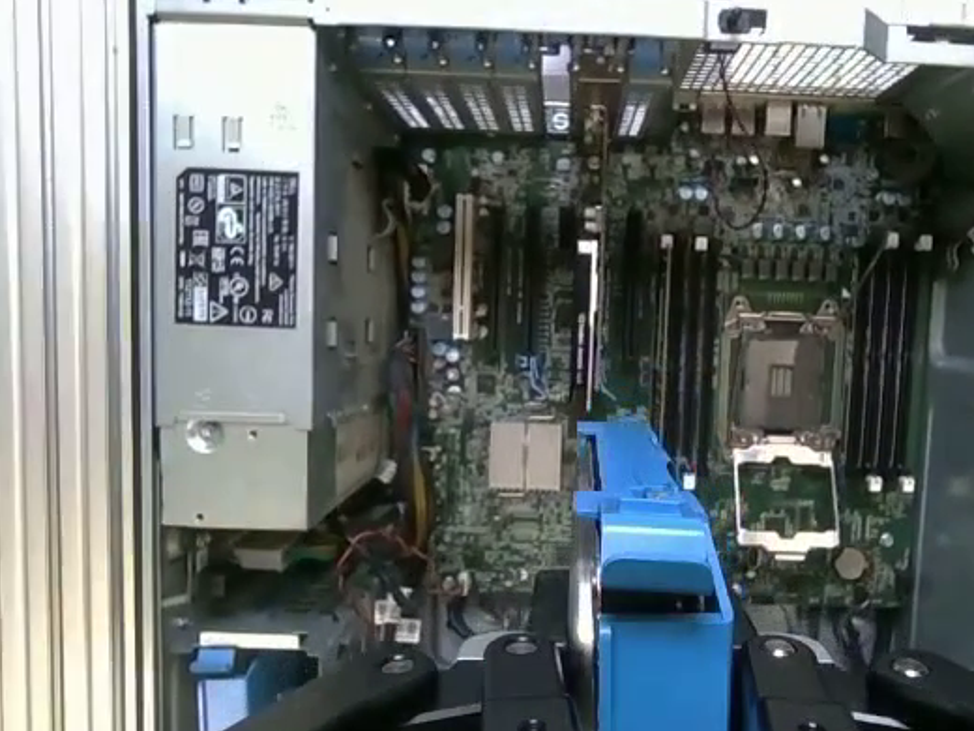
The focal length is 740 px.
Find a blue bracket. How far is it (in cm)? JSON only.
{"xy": [662, 660], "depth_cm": 11.0}
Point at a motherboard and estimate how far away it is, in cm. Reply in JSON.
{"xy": [733, 300], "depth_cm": 44.7}
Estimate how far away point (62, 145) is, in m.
0.458
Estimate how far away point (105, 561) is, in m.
0.476
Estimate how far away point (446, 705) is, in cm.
10.7
